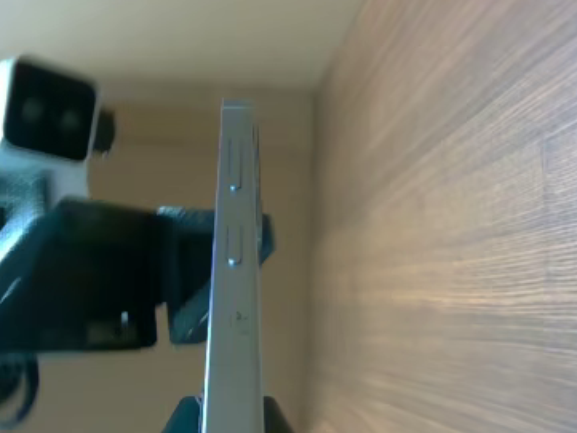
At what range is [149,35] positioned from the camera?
74.8cm

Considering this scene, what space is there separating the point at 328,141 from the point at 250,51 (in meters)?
0.183

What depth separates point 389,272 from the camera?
1.772ft

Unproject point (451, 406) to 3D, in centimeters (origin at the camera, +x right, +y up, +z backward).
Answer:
(12.0, -14.1, -39.5)

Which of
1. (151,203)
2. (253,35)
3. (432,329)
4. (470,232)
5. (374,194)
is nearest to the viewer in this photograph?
(470,232)

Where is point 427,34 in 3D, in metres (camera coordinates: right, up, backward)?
(0.123, 0.164, -0.485)

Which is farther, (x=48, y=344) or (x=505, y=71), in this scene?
(x=505, y=71)

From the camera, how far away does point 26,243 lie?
146 millimetres

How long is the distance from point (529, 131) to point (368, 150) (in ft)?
1.000

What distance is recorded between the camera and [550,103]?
1.028 feet

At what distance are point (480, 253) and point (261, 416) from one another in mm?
332

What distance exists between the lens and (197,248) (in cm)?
24.2

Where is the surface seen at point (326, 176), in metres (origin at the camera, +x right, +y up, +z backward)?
(0.057, 0.061, -0.816)

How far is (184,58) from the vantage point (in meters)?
0.813

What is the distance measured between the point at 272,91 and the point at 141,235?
725 mm

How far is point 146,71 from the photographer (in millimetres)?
849

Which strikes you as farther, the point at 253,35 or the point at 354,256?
the point at 253,35

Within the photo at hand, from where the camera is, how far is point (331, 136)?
2.657 ft

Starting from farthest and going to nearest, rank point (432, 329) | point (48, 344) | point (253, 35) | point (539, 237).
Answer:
1. point (253, 35)
2. point (432, 329)
3. point (539, 237)
4. point (48, 344)

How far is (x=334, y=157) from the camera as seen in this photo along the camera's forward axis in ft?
2.556

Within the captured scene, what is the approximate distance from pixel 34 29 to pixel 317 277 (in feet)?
1.845

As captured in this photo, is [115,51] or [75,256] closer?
[75,256]

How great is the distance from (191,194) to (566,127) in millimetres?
671
